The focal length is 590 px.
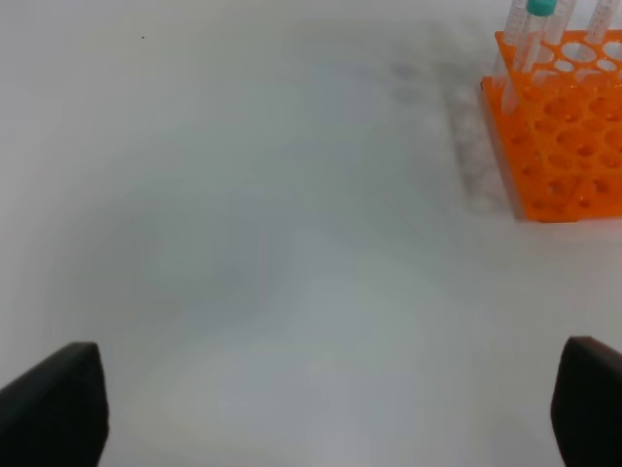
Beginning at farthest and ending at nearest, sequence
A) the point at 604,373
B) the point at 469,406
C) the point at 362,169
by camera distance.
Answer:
the point at 362,169 > the point at 469,406 > the point at 604,373

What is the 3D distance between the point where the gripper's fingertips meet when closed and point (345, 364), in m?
0.214

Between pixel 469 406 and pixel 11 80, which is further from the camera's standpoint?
pixel 11 80

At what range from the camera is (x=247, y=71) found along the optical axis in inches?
19.74

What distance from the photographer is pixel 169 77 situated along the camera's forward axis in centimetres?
49.3

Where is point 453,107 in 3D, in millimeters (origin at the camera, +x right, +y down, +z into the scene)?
(110, -105, 479)

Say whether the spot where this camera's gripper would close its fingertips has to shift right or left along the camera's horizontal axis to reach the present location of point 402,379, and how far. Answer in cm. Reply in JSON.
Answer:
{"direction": "right", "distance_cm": 4.4}

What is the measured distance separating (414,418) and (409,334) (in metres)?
0.051

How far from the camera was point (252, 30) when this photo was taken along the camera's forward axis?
539mm

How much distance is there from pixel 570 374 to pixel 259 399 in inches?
8.90

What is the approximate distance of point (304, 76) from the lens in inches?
19.67

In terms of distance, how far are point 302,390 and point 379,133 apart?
0.219 meters

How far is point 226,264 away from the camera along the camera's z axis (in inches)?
14.79

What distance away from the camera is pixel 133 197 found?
409 mm

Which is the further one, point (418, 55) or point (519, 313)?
point (418, 55)

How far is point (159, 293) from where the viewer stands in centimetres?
36.1

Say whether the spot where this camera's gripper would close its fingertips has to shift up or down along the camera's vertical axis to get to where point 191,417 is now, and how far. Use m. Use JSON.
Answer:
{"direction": "down", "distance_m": 0.065}

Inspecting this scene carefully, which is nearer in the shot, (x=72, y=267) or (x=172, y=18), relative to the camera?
(x=72, y=267)

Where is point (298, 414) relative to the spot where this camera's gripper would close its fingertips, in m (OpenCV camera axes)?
(-0.014, 0.064, 0.191)

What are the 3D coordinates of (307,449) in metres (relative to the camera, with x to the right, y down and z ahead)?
(-0.005, 0.109, 0.303)

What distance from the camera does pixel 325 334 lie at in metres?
0.346

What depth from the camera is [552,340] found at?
34.8cm

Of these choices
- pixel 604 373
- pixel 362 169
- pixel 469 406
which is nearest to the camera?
pixel 604 373

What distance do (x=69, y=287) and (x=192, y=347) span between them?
0.293ft

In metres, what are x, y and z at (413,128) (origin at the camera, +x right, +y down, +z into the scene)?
(0.075, -0.085, 0.462)

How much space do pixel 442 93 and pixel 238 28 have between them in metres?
0.196

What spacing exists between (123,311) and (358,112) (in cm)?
23.9
